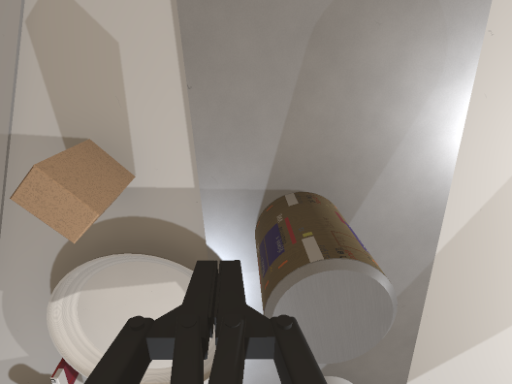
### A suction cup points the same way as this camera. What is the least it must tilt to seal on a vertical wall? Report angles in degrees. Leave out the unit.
70

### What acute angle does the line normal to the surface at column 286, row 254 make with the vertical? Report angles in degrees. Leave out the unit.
90

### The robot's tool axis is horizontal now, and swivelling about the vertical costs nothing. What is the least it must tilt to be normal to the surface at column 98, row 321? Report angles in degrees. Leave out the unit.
90

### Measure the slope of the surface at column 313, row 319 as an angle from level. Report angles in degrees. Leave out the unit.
0

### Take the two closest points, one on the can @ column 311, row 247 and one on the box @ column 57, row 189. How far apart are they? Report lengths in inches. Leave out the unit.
4.1

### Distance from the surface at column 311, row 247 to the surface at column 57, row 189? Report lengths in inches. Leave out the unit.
5.8

